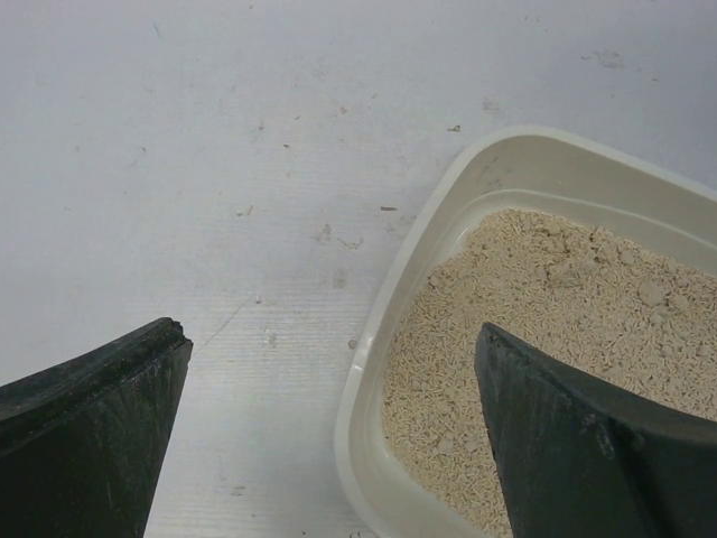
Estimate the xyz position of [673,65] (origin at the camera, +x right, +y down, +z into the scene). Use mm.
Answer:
(280, -180, 437)

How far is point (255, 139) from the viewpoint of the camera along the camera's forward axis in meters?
0.40

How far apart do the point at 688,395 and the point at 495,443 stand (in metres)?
0.30

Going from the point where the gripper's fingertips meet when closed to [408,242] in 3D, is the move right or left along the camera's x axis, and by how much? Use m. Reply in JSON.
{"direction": "right", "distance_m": 0.040}

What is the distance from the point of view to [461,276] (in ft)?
1.21

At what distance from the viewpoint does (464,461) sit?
0.33 m

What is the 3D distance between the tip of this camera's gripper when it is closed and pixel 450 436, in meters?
0.22

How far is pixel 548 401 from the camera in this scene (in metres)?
0.10

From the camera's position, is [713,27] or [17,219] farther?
[713,27]

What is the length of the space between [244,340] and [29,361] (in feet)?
0.51

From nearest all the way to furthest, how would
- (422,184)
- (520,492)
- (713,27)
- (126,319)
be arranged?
1. (520,492)
2. (126,319)
3. (422,184)
4. (713,27)

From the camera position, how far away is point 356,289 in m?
0.37

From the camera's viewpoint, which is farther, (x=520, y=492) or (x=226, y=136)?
(x=226, y=136)

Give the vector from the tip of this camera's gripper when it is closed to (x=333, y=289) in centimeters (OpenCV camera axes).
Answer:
(-0.9, -0.3, 21.6)

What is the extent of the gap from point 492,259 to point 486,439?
0.13 meters

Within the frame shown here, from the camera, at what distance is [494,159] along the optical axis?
335mm

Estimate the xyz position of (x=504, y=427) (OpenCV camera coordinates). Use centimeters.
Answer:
(3.6, 4.0, 12.1)

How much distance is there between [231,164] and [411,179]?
0.479 feet

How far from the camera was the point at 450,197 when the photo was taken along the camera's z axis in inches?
12.79

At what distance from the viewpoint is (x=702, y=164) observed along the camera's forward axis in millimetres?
411

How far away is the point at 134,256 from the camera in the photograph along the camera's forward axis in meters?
0.36

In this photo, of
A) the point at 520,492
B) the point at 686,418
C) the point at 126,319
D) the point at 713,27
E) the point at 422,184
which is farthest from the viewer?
the point at 713,27

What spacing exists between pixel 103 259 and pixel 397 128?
0.836ft

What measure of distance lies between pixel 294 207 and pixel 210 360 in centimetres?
13.2

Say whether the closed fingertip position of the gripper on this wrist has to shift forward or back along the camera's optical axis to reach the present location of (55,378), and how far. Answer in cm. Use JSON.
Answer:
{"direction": "back", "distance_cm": 5.6}

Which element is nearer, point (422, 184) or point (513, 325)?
point (513, 325)

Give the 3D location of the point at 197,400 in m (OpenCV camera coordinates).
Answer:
(-0.114, 0.093, 0.338)
